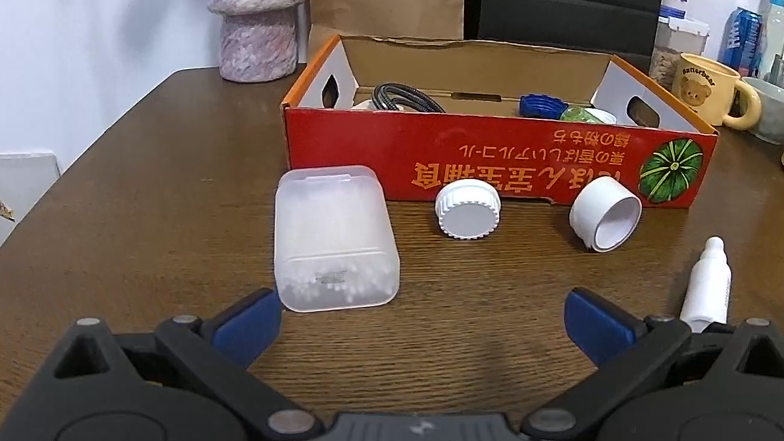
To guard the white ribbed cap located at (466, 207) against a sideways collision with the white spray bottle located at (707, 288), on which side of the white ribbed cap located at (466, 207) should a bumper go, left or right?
right
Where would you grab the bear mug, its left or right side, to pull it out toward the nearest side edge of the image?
right
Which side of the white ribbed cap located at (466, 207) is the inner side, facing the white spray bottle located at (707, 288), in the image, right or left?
right
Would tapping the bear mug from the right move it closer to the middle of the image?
yes
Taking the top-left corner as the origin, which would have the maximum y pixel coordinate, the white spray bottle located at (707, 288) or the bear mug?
the white spray bottle
